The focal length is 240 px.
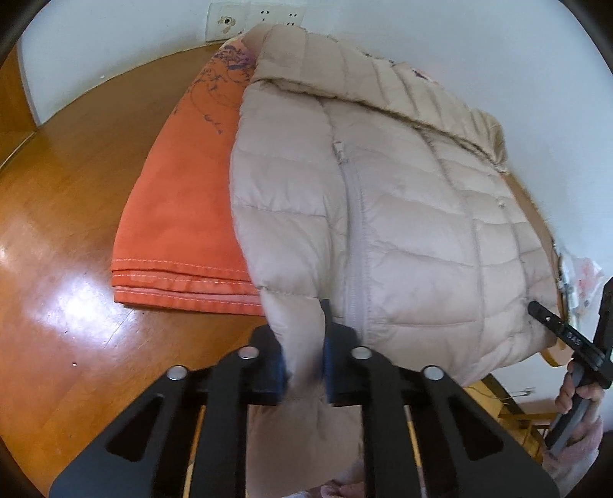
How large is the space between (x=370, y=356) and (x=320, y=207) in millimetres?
86

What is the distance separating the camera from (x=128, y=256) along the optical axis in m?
0.106

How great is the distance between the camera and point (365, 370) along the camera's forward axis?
0.069 m

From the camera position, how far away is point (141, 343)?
0.329 ft

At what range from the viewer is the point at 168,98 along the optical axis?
0.174 meters

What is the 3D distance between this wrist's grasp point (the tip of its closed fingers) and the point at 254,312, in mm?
28

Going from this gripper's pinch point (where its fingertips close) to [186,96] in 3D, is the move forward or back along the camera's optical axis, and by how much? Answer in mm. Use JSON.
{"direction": "forward", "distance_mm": 26}

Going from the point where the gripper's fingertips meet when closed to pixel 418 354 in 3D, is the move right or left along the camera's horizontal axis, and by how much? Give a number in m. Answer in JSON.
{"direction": "right", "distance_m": 0.073}

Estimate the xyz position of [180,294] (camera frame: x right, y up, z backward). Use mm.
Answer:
(-69, -23, -115)

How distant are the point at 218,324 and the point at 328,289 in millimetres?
64

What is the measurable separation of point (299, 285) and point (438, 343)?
0.359ft

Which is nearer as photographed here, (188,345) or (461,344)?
(188,345)

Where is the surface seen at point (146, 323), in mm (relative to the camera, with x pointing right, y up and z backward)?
(-89, -40, -106)

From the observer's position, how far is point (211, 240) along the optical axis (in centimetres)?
12.9

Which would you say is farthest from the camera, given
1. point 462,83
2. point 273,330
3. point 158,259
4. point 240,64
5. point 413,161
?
point 462,83

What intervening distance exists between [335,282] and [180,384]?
0.305 feet

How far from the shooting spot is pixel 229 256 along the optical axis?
13.0 cm

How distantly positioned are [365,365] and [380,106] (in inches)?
9.71

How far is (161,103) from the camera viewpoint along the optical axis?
6.65 inches

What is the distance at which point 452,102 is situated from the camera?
12.34 inches

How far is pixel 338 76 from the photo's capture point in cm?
21.6

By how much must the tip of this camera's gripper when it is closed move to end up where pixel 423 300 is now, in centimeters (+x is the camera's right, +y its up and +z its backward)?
(7.6, 0.4, -0.6)

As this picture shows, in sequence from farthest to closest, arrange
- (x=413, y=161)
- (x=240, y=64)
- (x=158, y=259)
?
(x=240, y=64), (x=413, y=161), (x=158, y=259)

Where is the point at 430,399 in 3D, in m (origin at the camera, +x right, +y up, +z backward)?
(0.038, -0.044, -0.054)

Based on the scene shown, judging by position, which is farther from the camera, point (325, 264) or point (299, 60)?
point (299, 60)

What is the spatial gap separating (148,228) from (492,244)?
0.277 metres

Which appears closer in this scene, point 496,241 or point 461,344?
point 461,344
